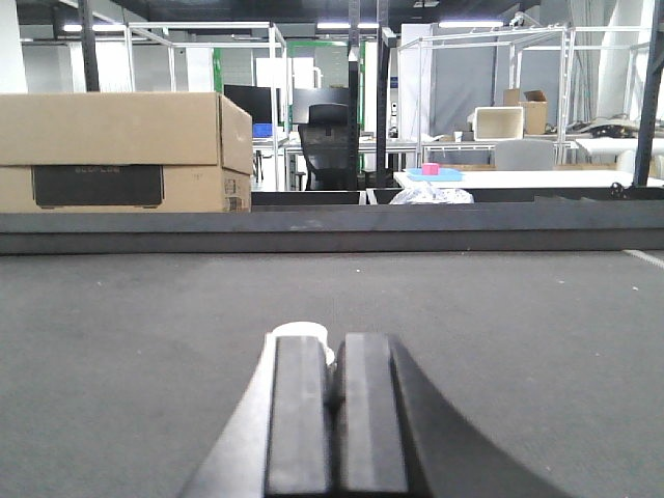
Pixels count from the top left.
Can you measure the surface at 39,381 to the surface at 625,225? About 36.8 inches.
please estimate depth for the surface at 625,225 The surface at 625,225 sits about 36.8 inches away.
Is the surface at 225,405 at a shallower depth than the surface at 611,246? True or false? true
